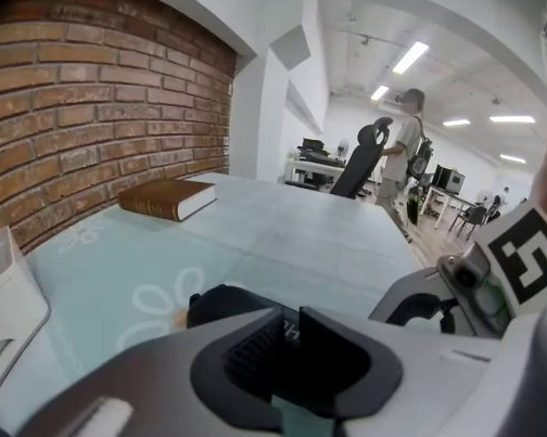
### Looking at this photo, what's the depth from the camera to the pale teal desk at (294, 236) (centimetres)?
32.9 centimeters

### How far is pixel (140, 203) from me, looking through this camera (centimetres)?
33.7 centimeters

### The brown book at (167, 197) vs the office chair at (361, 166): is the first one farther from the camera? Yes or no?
no

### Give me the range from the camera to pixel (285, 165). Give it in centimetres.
178.7 centimeters

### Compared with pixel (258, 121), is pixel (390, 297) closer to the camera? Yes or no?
yes

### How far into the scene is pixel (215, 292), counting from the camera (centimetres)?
13.7 centimeters

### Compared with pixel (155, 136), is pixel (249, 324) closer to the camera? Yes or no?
yes

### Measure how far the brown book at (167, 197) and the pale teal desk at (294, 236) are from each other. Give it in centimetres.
29.2 centimeters

